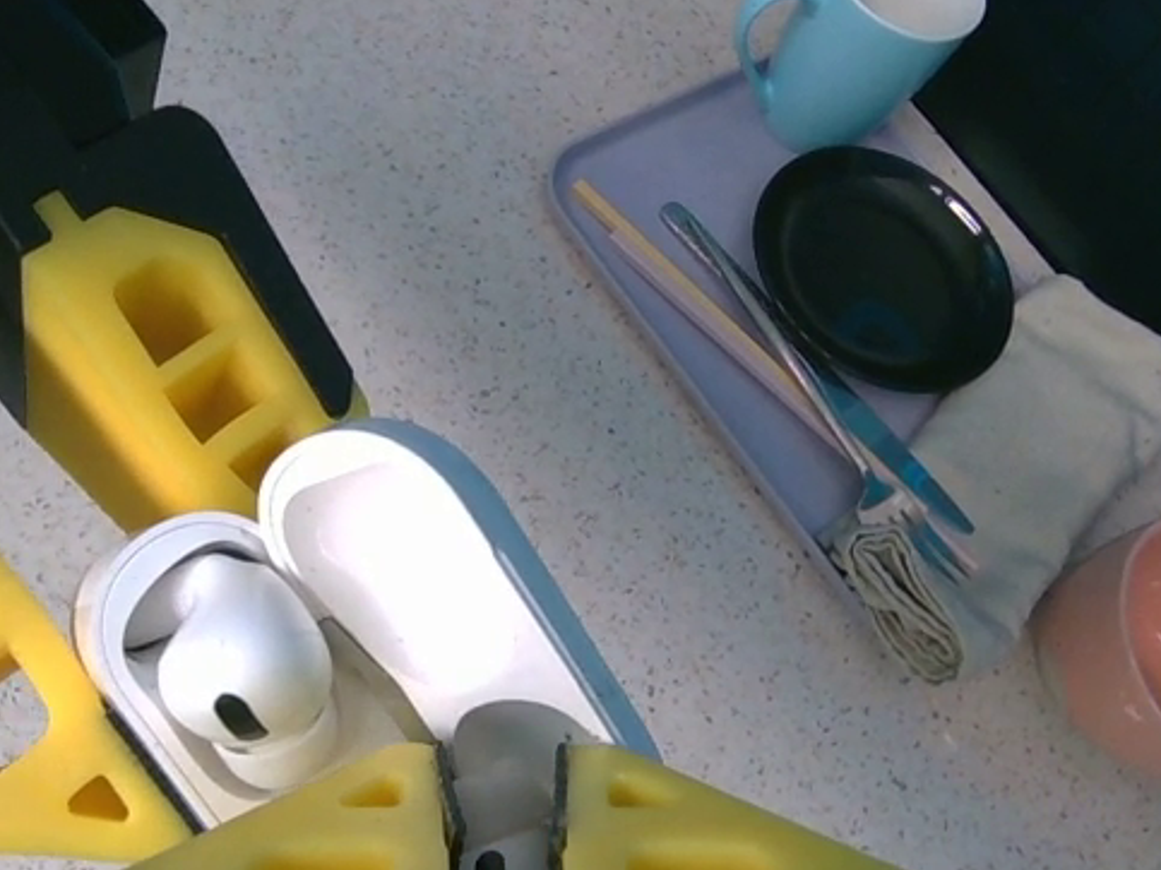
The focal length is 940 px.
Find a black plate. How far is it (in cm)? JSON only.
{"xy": [883, 267], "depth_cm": 50.3}
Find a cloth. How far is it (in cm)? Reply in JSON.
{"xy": [1085, 395], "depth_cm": 47.6}
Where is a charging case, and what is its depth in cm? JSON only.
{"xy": [433, 599], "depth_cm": 9.1}
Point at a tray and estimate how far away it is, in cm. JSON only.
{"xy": [700, 150], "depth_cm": 52.1}
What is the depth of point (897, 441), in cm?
46.7
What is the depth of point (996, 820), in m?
0.417
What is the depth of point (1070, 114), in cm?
50.9
